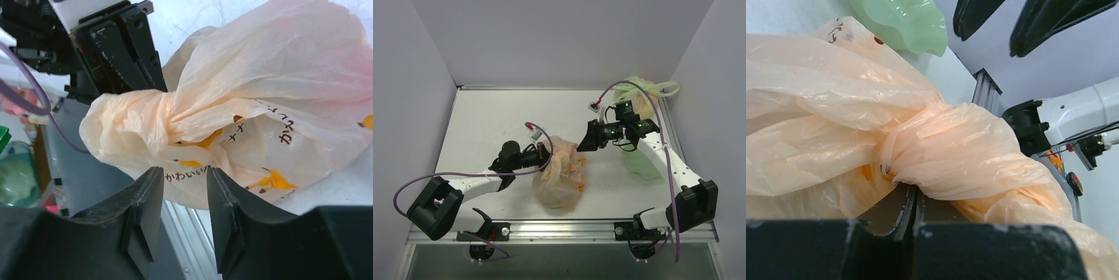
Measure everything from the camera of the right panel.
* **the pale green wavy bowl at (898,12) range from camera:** 520 mm
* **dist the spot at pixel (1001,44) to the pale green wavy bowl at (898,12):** 291 mm
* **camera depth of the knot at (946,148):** 103 mm
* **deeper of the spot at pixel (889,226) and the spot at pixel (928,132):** the spot at pixel (928,132)
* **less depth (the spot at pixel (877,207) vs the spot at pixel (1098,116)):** the spot at pixel (877,207)
